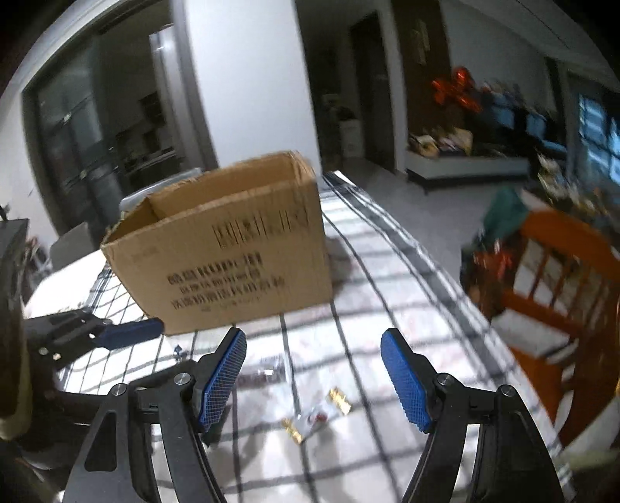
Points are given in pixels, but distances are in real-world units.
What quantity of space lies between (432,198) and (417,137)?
61.9cm

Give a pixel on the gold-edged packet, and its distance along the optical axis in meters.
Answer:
[316,414], 0.175 meters

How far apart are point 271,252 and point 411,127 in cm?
247.8

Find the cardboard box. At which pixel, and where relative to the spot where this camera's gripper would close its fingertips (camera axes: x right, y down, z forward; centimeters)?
(229, 248), offset (-7.8, -5.3, 7.8)

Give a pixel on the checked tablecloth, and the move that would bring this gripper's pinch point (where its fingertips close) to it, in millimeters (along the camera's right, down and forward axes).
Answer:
(388, 294), offset (89, -2, 150)

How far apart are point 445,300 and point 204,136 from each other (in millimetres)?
1407

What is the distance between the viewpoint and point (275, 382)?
0.700ft

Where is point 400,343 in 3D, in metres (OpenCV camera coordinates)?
(0.039, 0.035, 0.099)

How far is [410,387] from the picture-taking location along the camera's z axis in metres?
0.078

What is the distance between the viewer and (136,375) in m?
0.223

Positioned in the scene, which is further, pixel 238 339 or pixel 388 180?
pixel 388 180

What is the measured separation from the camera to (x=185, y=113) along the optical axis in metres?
1.075

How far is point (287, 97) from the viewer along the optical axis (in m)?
1.083

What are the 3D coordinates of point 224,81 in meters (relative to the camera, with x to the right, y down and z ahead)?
(-0.484, -1.005, 0.942)

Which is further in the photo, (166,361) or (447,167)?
(447,167)

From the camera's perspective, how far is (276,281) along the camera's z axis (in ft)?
0.797

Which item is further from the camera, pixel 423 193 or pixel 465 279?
pixel 423 193

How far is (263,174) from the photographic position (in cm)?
30.9

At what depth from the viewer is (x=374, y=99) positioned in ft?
7.896

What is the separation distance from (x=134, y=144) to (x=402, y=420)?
4240 millimetres
